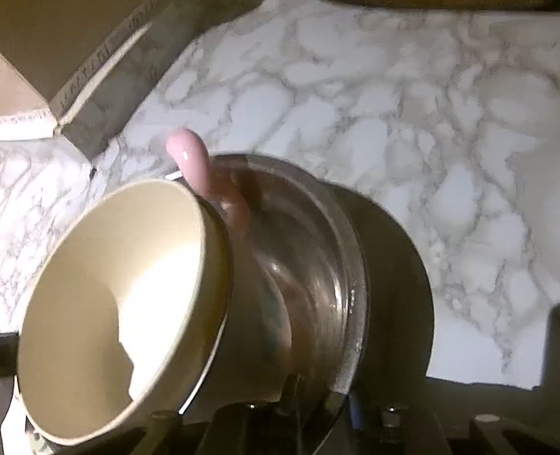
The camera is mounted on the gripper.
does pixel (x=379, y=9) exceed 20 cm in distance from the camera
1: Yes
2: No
1
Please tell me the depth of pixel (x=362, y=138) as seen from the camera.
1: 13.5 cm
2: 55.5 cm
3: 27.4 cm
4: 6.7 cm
3
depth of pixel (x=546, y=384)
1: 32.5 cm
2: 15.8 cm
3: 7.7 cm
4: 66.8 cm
2
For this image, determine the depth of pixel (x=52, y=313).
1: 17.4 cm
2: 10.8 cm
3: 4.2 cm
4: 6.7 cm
1
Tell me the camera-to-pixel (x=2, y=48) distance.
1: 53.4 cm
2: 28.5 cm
2
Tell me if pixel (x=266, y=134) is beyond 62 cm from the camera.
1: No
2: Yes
1
